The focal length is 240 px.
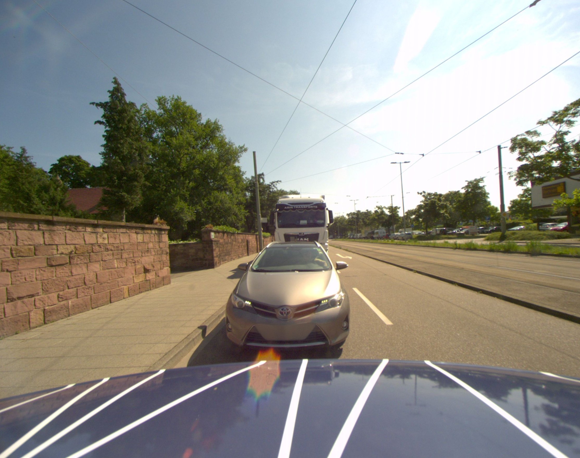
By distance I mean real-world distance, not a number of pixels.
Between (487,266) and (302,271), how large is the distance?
9.32 meters

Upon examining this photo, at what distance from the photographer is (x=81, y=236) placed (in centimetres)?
533

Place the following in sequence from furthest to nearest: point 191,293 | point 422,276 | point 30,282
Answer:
point 422,276 > point 191,293 > point 30,282

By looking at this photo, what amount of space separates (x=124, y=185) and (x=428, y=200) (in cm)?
4564

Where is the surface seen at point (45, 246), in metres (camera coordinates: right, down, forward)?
(-4.41, 0.34, 4.62)

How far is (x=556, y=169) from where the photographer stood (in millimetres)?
17202

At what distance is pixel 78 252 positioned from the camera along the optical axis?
205 inches

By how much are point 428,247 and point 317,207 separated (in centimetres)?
1543

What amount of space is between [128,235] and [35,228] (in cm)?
223

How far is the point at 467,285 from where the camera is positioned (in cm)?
677

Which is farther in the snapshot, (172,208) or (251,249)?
(172,208)

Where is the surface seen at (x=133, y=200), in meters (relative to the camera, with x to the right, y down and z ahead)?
(-9.07, -1.63, 14.73)

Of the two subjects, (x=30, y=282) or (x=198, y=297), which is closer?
(x=30, y=282)

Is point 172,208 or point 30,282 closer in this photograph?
point 30,282

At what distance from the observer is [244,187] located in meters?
40.2

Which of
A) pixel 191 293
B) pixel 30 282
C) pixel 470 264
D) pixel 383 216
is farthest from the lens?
pixel 383 216

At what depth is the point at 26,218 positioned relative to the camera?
19563 mm

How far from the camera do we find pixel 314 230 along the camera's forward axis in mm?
10565

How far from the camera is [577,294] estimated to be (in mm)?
5040

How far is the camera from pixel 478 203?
36.6m

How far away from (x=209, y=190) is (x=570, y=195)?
43.4 m

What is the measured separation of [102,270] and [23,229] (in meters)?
1.71

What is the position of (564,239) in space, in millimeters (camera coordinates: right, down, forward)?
(23733, 923, 18922)
